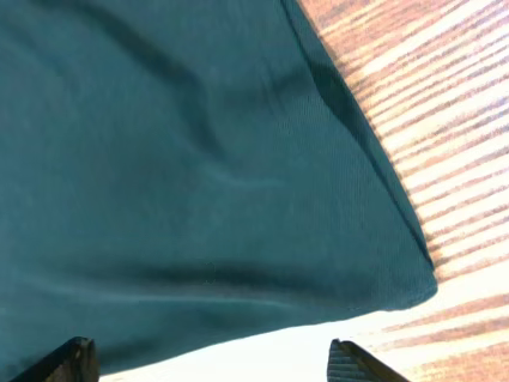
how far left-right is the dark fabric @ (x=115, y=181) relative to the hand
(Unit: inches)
Left 2.2 in.
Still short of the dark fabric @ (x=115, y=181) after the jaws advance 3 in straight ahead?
Yep.
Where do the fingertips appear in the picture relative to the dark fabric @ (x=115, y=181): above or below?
Below.
